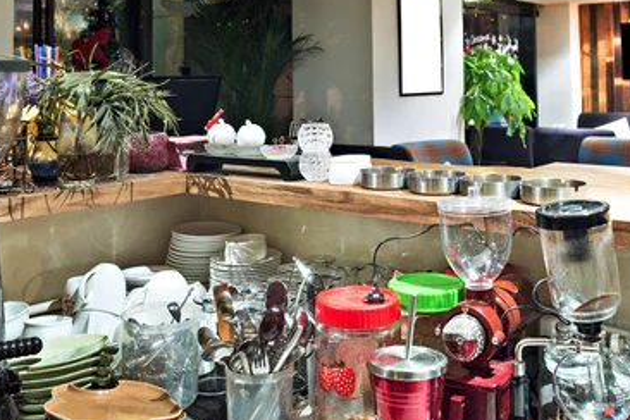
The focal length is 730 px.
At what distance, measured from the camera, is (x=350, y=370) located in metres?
1.15

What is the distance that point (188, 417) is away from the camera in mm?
1283

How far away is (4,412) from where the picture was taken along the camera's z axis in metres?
1.06

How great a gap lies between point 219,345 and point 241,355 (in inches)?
2.9

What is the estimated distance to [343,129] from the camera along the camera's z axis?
5.80 metres

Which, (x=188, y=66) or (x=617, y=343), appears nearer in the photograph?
(x=617, y=343)

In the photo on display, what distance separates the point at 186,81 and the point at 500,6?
7.15 m

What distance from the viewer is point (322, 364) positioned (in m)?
1.19

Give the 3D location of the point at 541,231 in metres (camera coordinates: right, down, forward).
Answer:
(0.31, 0.03, 0.97)

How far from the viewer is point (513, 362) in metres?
1.03

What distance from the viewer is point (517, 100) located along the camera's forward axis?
21.7ft

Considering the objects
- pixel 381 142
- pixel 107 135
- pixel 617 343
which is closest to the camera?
pixel 617 343

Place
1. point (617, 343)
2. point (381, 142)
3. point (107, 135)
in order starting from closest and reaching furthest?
point (617, 343) < point (107, 135) < point (381, 142)

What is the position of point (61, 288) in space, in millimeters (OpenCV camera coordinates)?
(-584, 182, 1710)

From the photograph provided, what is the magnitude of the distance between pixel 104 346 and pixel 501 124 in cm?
714

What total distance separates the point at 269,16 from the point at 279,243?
4496 mm

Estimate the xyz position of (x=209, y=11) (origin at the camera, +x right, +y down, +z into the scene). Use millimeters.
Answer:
(-815, -1538, 5767)

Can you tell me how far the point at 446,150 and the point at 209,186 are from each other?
389cm

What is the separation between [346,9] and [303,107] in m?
0.85

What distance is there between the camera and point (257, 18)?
5899 millimetres

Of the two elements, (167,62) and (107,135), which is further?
(167,62)

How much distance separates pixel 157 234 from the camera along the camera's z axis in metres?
1.92

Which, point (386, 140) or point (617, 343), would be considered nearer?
point (617, 343)
